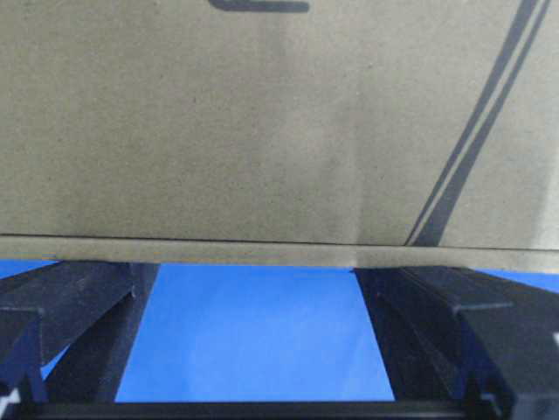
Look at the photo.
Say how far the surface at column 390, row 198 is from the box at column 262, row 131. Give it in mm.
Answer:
29 mm
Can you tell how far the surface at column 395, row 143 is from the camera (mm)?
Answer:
108 mm
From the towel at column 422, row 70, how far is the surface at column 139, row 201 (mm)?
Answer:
I'd need a view that shows the towel, and this one doesn't.
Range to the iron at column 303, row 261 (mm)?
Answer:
I can't tell, because I don't see any iron.
